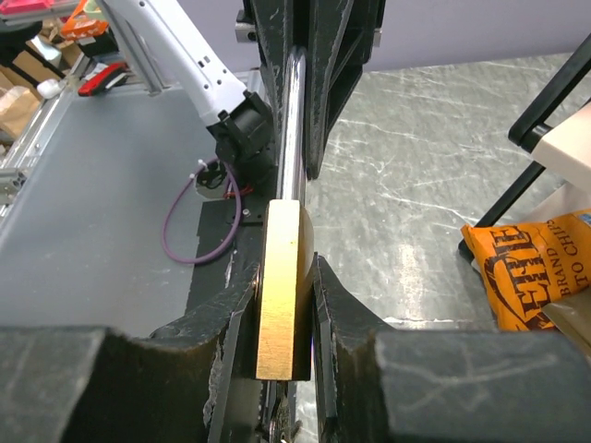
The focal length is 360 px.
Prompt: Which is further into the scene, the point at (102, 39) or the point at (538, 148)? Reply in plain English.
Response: the point at (102, 39)

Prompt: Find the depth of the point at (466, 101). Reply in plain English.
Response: Maybe 639 mm.

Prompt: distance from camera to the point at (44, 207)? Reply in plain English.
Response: Approximately 646 mm.

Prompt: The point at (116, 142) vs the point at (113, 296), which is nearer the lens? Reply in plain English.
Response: It's the point at (113, 296).

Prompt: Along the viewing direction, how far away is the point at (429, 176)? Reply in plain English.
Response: The camera is 563 mm from the point at (429, 176).

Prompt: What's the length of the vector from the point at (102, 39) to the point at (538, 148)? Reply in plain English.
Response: Somewhere around 965 mm.

